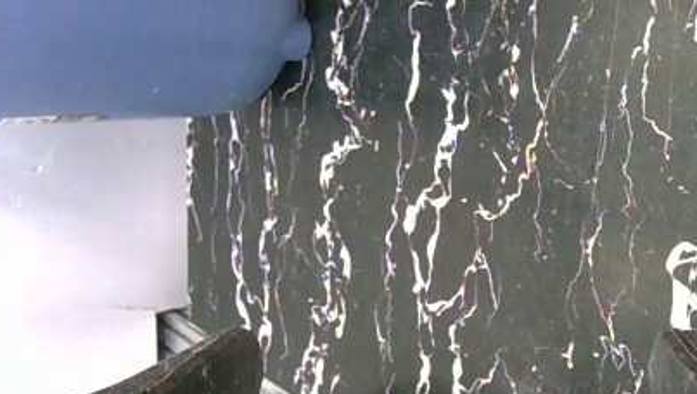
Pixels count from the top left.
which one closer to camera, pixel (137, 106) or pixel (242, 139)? pixel (137, 106)
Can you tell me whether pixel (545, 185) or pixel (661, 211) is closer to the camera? pixel (661, 211)
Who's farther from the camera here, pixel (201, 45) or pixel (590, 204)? pixel (201, 45)
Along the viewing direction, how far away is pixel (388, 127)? 0.551 meters
